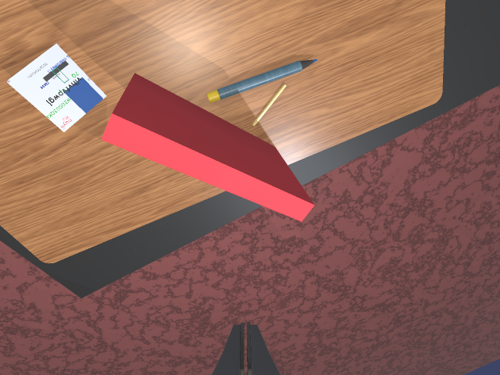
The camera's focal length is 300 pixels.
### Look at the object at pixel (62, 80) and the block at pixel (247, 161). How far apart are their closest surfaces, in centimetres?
2.5

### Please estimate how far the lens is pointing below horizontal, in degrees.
56

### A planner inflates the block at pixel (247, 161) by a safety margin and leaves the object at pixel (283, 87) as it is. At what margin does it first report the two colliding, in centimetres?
1.3

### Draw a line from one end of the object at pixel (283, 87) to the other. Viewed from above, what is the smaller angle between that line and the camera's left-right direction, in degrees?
51

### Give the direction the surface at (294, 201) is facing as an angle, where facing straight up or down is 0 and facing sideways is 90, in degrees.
1

